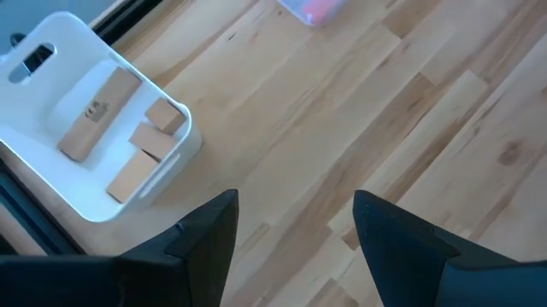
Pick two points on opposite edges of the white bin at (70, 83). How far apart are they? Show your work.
True size ~ 15.5 cm
Edge pixels: (38, 174), (134, 68)
Apparent size = sqrt((134 - 38)**2 + (174 - 68)**2) = 143 px
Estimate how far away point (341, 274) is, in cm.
32.0
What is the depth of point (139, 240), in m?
0.32
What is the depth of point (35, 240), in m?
0.31
